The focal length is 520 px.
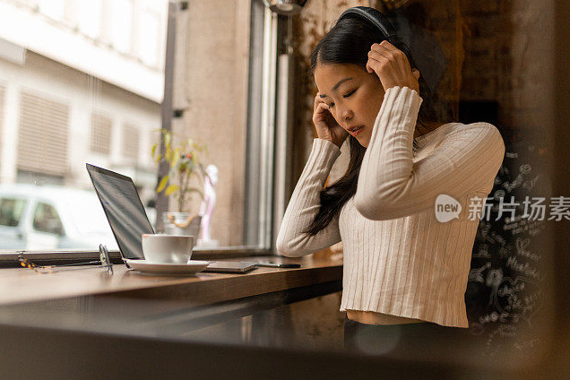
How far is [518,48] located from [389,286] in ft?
0.86

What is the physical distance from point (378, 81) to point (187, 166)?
0.80 metres

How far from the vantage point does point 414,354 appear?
0.41 meters

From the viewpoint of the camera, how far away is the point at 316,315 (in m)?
0.53

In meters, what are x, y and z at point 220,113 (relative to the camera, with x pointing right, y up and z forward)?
(-0.14, 0.16, 1.10)

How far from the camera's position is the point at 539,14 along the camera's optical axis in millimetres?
471

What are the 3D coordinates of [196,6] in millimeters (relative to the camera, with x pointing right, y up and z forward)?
(-200, 413, 1175)

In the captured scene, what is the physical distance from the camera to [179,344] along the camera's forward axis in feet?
1.39

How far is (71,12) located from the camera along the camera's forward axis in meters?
1.15

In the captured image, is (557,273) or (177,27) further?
(177,27)

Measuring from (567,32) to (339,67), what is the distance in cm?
24

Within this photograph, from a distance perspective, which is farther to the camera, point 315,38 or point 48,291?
point 315,38

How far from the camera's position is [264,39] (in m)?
0.90

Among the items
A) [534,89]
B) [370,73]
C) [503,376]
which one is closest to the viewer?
[503,376]

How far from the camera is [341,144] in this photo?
71 centimetres

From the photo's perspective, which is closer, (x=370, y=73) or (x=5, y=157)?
(x=370, y=73)

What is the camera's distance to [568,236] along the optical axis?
415 mm

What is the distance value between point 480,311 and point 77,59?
1.07 metres

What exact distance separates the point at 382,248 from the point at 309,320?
12cm

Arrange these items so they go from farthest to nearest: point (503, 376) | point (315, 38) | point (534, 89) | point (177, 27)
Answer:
point (177, 27) → point (315, 38) → point (534, 89) → point (503, 376)

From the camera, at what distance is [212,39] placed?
3.43 feet

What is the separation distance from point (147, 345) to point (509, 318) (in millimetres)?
311

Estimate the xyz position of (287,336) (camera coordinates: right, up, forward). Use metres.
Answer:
(0.00, -0.13, 0.45)
